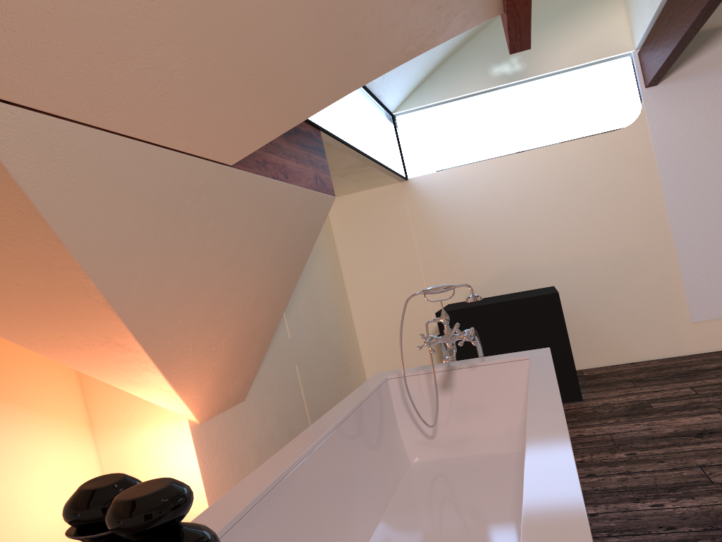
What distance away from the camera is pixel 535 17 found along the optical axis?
5312mm

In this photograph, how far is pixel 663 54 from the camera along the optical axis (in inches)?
173

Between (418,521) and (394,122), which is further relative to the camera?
(394,122)

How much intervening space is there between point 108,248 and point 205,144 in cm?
43

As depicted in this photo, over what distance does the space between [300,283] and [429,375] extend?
220 centimetres

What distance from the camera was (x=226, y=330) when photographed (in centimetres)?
279

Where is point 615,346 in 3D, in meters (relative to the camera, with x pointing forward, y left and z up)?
(5.28, -2.15, -0.42)

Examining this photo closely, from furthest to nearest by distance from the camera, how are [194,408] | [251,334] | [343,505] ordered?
1. [251,334]
2. [194,408]
3. [343,505]

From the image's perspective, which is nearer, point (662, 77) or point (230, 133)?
point (230, 133)

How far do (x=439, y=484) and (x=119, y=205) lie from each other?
1501 mm

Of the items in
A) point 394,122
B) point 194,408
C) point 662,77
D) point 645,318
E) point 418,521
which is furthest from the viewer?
point 394,122

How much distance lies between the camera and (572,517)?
101 centimetres

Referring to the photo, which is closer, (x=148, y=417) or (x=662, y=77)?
(x=148, y=417)

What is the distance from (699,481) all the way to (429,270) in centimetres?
326

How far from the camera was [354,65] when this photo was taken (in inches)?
84.8

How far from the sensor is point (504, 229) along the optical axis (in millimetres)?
5433

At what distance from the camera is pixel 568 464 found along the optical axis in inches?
49.3

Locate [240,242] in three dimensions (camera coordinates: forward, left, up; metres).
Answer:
(2.48, 0.48, 0.21)

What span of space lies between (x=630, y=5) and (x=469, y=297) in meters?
3.76

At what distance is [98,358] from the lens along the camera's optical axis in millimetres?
2239

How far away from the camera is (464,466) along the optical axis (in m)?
2.50

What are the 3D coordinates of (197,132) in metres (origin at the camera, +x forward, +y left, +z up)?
(1.80, 0.47, 0.47)

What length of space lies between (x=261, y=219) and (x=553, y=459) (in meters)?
1.63
